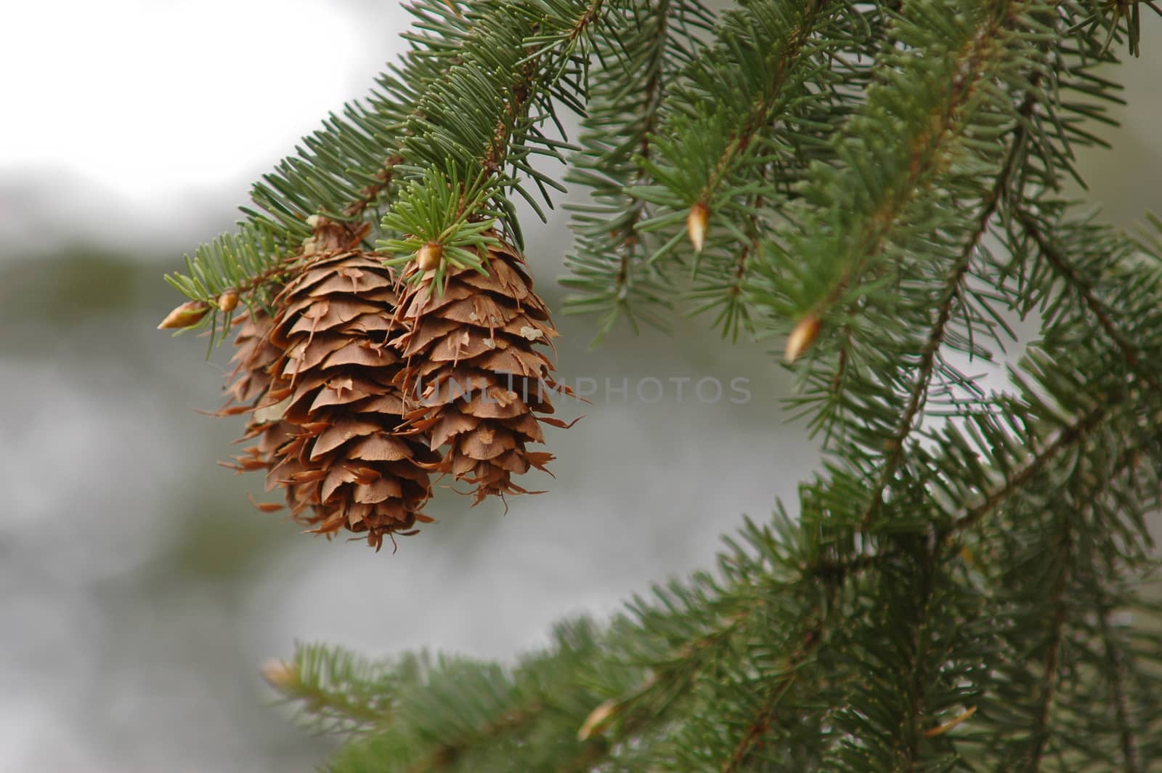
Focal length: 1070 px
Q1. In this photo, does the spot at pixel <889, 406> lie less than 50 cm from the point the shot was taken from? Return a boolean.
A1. True

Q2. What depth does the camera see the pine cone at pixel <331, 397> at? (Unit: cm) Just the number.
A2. 23.0

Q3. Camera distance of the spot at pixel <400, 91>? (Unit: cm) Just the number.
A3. 25.9

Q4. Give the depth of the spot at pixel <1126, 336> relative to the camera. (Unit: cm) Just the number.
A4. 25.1

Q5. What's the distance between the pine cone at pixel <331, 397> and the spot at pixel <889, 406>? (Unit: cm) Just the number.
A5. 13.4

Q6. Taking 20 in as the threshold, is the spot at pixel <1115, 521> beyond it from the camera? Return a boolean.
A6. False

